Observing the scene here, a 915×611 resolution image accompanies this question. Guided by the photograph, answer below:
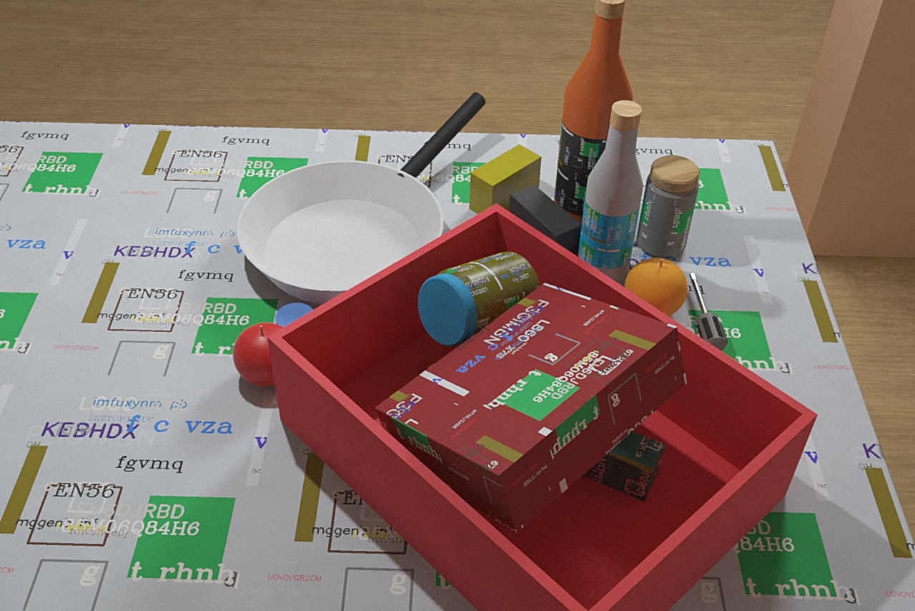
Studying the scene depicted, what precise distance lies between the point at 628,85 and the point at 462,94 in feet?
6.123

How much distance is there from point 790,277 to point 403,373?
47.7cm

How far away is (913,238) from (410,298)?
1.758 meters

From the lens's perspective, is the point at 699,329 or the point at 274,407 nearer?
the point at 274,407

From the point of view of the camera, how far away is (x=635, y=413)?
0.884 metres

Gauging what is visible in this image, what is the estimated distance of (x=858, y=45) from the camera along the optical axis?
83.39 inches

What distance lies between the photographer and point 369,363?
1.077 m

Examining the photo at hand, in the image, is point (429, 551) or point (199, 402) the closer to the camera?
point (429, 551)

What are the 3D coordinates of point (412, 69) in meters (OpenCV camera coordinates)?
(-0.133, -0.703, 3.047)

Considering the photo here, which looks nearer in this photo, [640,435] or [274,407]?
[640,435]

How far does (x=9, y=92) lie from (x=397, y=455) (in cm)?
250.9

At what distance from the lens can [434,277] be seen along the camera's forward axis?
977 mm

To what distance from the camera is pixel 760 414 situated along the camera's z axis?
936 mm

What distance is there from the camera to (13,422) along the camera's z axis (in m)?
1.029

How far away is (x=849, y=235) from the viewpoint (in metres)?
2.410

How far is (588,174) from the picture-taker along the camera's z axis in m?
1.175

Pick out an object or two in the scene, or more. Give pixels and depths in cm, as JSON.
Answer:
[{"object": "jar", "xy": [473, 295], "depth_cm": 96.7}, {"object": "block", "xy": [503, 178], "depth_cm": 124.2}]

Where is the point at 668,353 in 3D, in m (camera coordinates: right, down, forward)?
(0.184, 0.041, 0.893)
